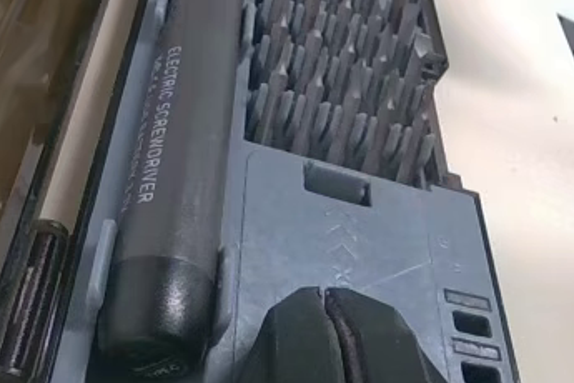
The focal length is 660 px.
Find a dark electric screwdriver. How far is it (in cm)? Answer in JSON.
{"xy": [155, 322], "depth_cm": 9.4}
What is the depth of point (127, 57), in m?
0.139
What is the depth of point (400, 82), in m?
0.160
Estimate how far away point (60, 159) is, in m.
0.125
